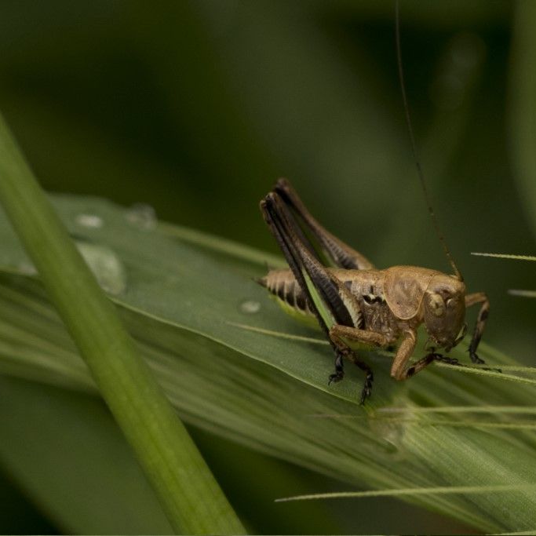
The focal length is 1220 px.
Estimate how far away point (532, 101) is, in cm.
10.0
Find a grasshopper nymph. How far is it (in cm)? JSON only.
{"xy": [365, 294], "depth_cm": 8.3}
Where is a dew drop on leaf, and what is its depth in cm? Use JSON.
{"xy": [105, 267], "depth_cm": 7.5}
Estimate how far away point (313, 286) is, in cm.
8.0
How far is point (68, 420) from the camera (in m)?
0.08
